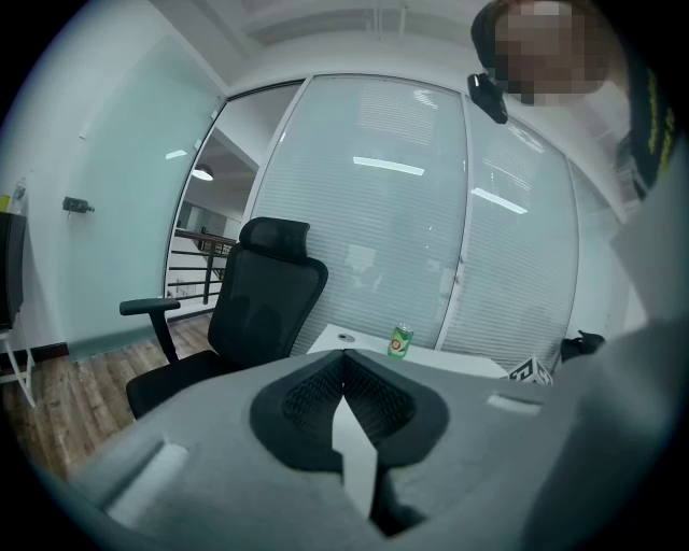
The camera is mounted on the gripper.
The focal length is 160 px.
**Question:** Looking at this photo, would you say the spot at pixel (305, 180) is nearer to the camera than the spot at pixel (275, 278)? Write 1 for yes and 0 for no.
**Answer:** 0

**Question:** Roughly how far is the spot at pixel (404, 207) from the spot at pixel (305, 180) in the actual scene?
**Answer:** The vector from the spot at pixel (404, 207) to the spot at pixel (305, 180) has a length of 511 millimeters.

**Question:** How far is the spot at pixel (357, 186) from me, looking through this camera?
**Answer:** The range from the camera to the spot at pixel (357, 186) is 721 millimeters.

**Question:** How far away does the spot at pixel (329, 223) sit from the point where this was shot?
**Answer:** The spot at pixel (329, 223) lies at roughly 743 millimeters from the camera.

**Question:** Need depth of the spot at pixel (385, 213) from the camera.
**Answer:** The spot at pixel (385, 213) is at a depth of 704 millimeters.

